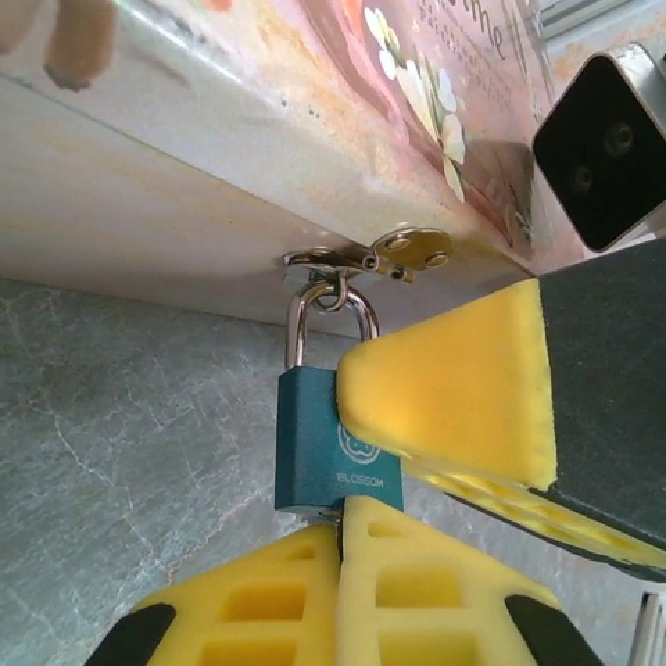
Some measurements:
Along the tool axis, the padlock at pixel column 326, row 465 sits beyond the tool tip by 9 mm.
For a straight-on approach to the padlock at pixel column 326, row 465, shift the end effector 2 mm left and 8 mm up.
